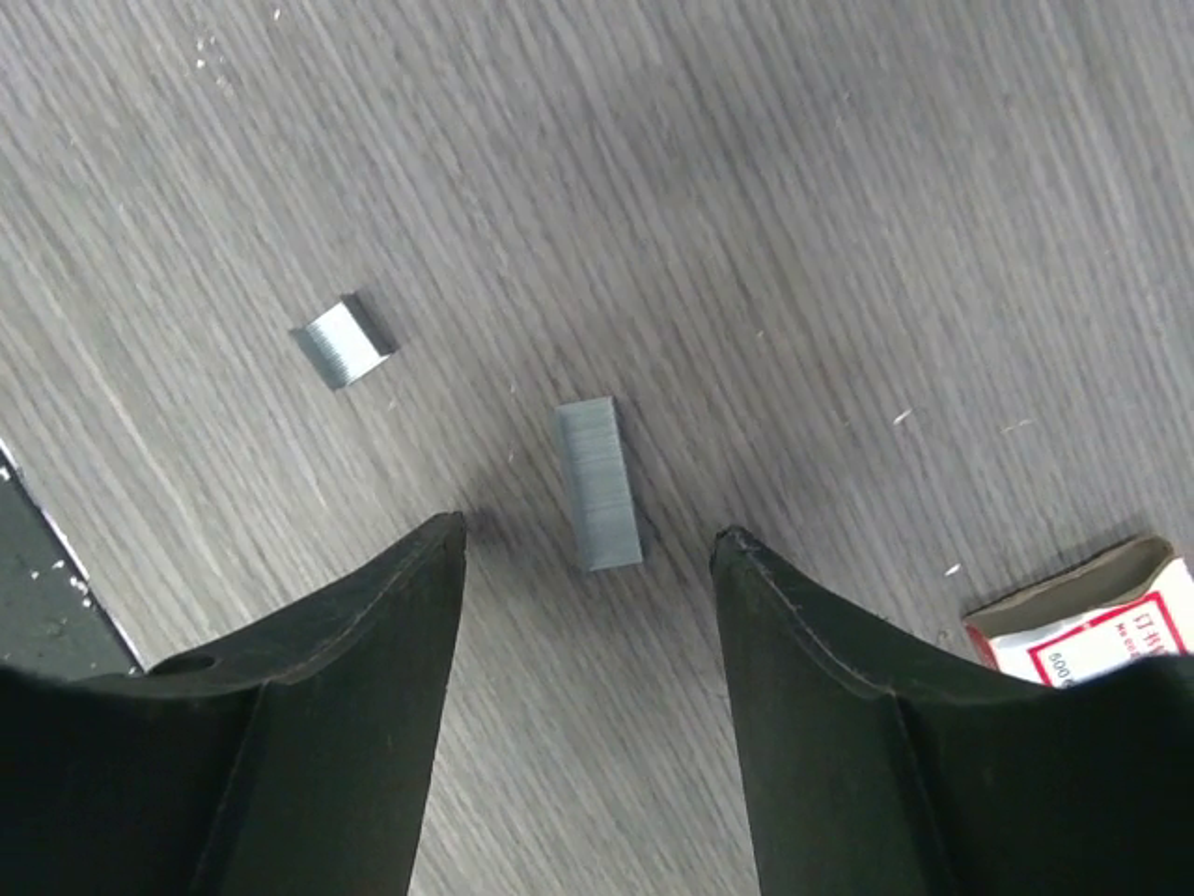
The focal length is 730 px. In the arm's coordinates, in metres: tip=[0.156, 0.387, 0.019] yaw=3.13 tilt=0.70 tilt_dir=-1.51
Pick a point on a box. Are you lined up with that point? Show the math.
Box: pixel (1122, 607)
Where the gripper would land if lowered vertically: (587, 532)
Gap right in the picture ≈ 0.103 m
Gap up in the picture ≈ -0.010 m
Picture right, in the arm's axes = (cos(yaw), sin(yaw)) = (cos(3.13), sin(3.13)) = (-1.000, 0.012)
Picture up, in the arm's axes = (-sin(yaw), cos(yaw)) = (-0.012, -1.000)
Move = gap right × picture right + gap up × picture up = 0.103 × (-1.000, 0.012) + (-0.010) × (-0.012, -1.000) = (-0.103, 0.011) m
Goal = tip + move = (0.156, 0.387) + (-0.103, 0.011) = (0.053, 0.398) m
Distance to move = √((-0.103)² + 0.011²) = 0.104 m
Lined up (within 0.02 m)? 0.104 ≥ 0.02, so no
